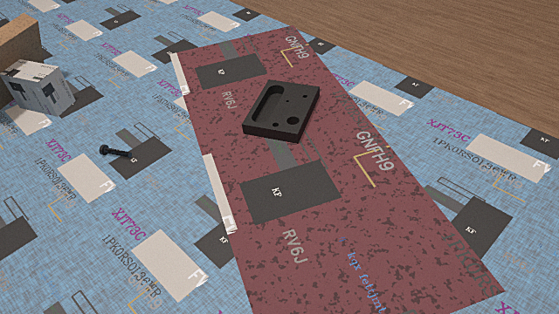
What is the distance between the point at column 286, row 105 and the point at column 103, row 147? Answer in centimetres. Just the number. 26.4
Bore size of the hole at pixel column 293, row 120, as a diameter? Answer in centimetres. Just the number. 1.8
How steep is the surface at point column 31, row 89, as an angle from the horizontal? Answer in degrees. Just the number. 90
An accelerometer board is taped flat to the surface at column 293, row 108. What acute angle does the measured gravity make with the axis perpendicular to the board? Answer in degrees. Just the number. 0
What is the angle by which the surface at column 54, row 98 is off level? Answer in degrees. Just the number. 90
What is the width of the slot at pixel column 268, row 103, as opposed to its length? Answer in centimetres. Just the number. 2.6
